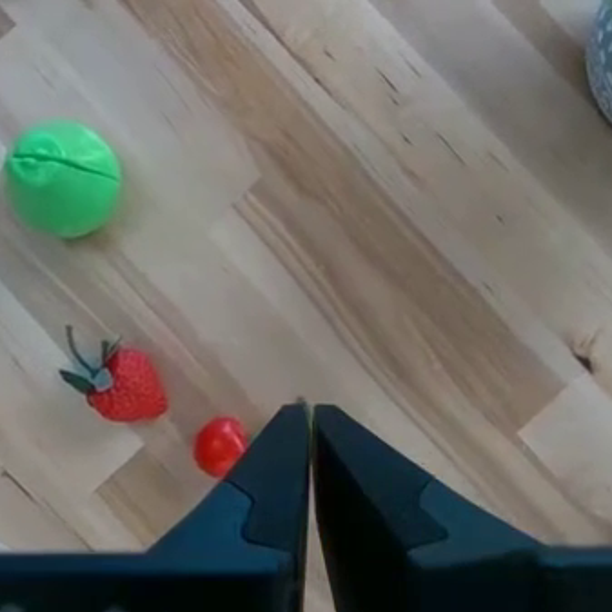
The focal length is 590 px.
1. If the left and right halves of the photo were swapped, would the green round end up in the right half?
yes
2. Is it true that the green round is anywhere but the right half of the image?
yes
